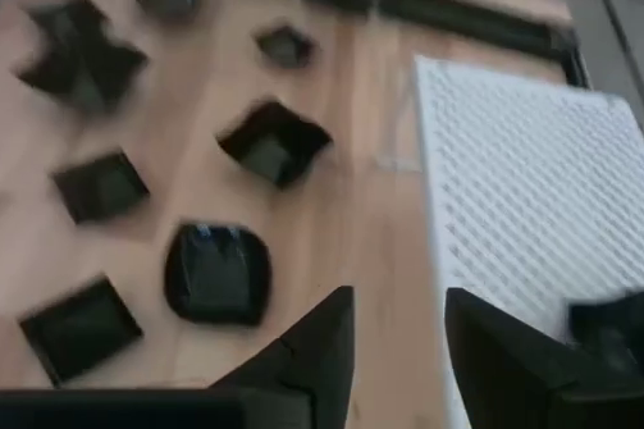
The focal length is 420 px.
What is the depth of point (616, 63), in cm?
239.9
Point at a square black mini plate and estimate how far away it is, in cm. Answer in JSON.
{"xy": [83, 328], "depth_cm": 30.9}
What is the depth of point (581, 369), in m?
0.064
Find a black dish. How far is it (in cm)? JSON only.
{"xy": [217, 267], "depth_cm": 34.4}
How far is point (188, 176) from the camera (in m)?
0.399
